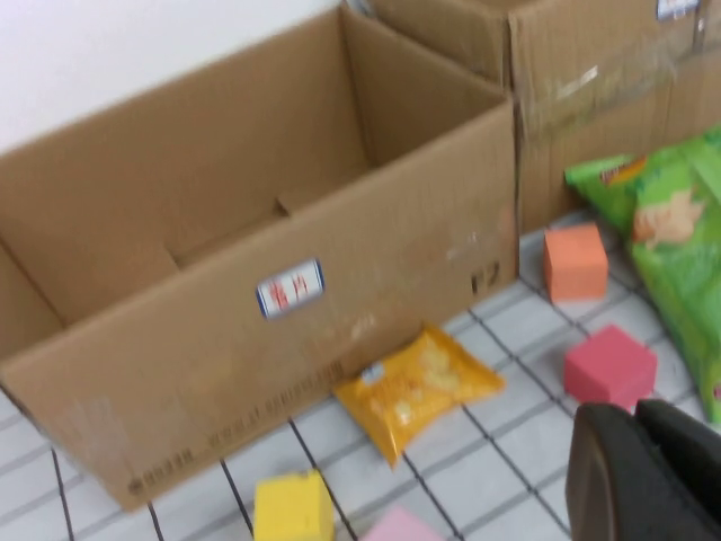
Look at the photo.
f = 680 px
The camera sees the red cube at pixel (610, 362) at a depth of 376 millimeters.
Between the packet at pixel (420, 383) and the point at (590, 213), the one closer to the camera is the packet at pixel (420, 383).
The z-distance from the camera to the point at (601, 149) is 484 millimeters.
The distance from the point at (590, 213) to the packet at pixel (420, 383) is 209 millimeters.
